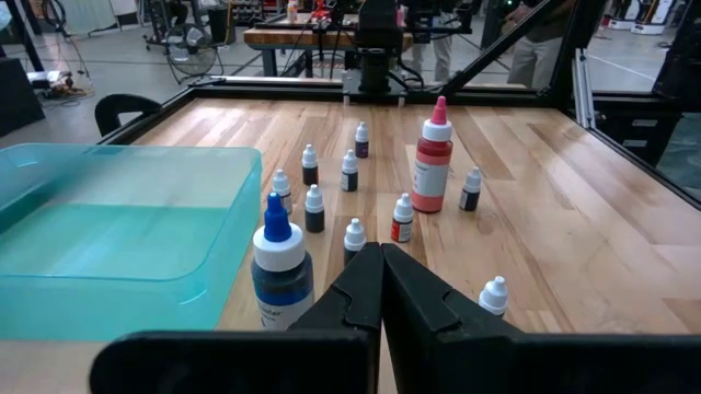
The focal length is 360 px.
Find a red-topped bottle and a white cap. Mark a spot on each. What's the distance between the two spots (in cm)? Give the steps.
Red-topped bottle: at (434, 147), depth ≈ 34.4 cm
White cap: at (314, 198), depth ≈ 33.6 cm
Gap in the image plane ≈ 12.5 cm
Depth gap = 34.4 − 33.6 = 0.8 cm
Total distance = √(gap in the image plane² + depth gap²) = √(12.5² + 0.8²) = 12.5 cm
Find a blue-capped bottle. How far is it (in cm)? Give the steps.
Position in the image: (280, 267)
Edge pixels: (253, 261), (311, 261)
Apparent size = 311 − 253 = 58 px
Real size ≈ 3.1 cm
Distance from the camera = focal length × real size / apparent size = 360 × 3.1 / 58 = 19.2 cm
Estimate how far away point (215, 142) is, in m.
0.539
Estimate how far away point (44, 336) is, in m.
0.239
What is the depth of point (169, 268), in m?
0.307
